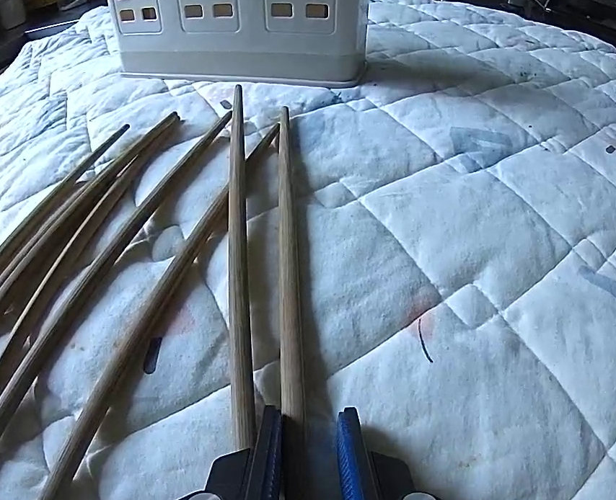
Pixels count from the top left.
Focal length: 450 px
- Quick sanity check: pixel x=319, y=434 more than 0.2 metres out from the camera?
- no
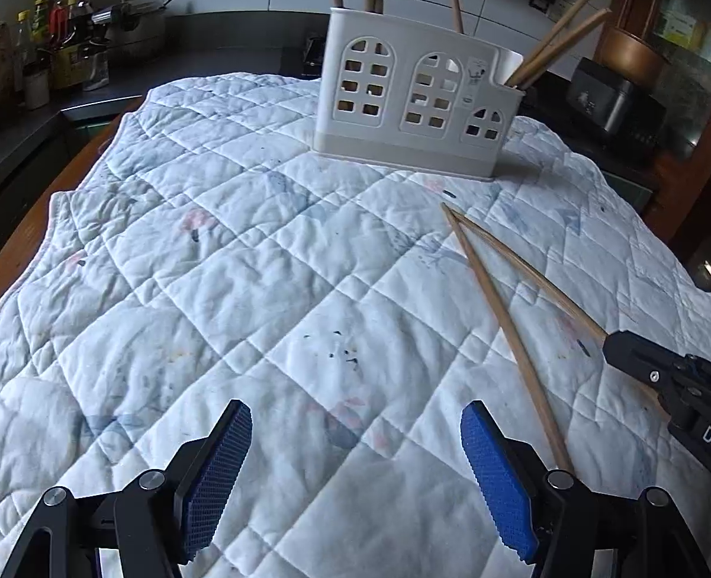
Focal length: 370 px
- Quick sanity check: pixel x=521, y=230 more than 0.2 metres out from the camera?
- yes
